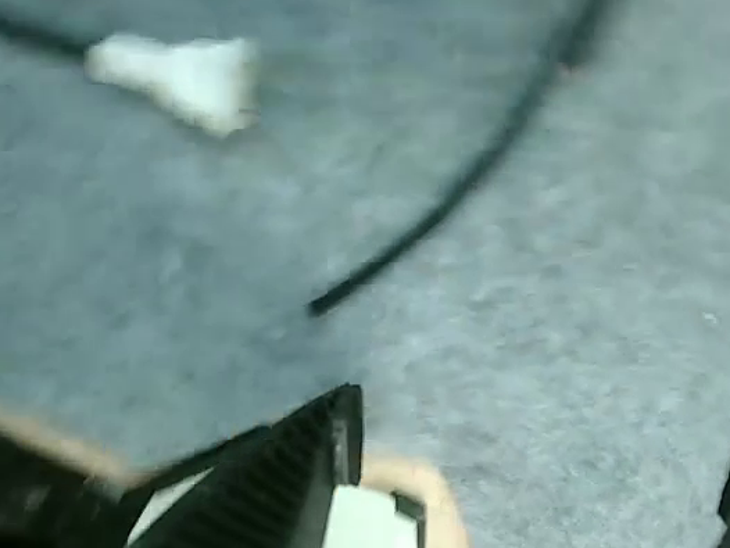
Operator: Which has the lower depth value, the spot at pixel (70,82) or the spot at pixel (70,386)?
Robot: The spot at pixel (70,82) sits closer.
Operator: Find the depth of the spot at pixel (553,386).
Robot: It's 8.1 in away.
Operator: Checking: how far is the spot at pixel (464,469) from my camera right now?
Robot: It's roughly 8.6 in from the lens.
